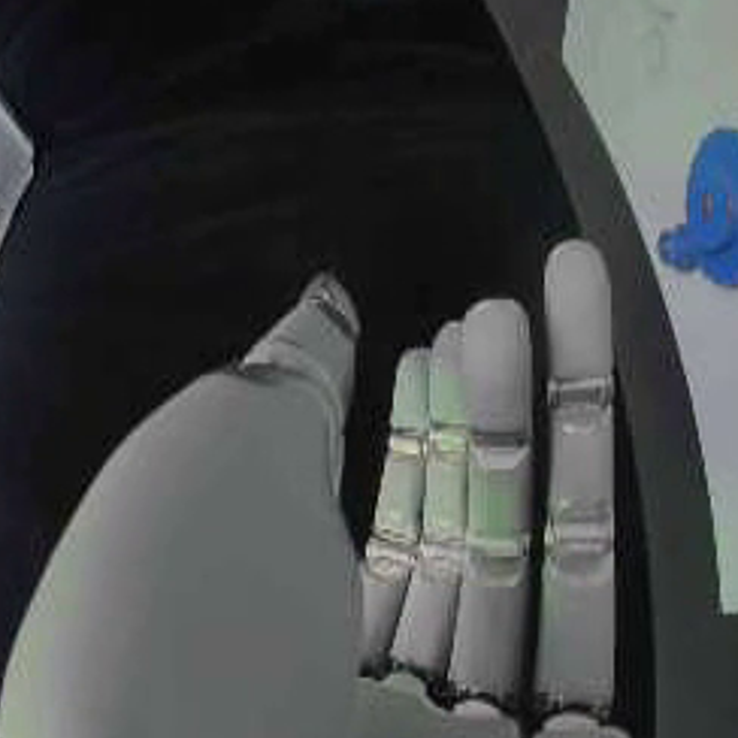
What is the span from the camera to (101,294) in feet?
2.735

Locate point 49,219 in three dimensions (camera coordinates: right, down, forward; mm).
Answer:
(-1012, -432, 1054)

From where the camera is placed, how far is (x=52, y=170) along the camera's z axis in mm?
1179

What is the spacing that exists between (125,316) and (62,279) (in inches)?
13.50

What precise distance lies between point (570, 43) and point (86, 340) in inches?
37.83

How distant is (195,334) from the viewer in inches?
28.18

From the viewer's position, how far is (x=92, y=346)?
77.8 cm

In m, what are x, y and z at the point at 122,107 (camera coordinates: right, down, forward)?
(-0.816, -0.764, 1.171)

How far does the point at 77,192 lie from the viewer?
1.057 metres

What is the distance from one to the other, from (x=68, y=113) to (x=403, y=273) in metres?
1.472

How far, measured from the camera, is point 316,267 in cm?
71.3

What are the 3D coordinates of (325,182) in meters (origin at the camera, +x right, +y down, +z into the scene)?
(-0.079, -0.294, 0.783)

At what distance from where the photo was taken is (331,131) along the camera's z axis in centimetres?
83.7

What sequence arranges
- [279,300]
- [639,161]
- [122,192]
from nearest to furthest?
[639,161]
[279,300]
[122,192]

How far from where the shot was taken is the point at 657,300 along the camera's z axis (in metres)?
0.229

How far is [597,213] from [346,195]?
1.737 feet

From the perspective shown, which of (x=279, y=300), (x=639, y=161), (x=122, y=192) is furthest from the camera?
(x=122, y=192)

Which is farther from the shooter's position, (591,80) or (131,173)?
(131,173)

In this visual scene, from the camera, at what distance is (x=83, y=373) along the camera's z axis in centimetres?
75.5

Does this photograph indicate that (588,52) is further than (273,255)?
No

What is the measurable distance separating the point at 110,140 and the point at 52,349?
0.647 metres

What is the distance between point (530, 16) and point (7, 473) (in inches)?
46.62

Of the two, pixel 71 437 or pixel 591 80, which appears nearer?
pixel 591 80
